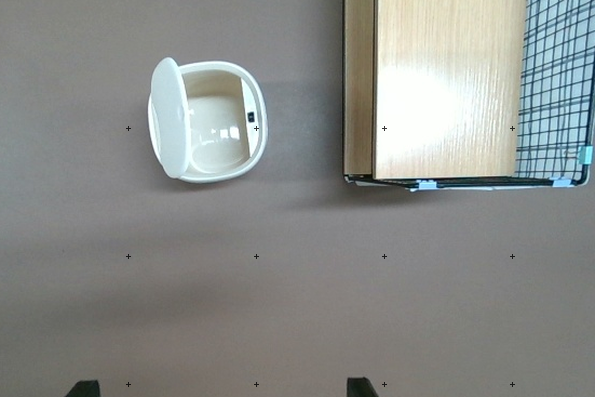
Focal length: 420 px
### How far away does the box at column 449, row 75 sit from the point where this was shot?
43.4 cm

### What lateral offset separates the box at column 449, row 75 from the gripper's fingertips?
21.3 cm right

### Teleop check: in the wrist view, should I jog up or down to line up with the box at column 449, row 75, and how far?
18.1 cm up

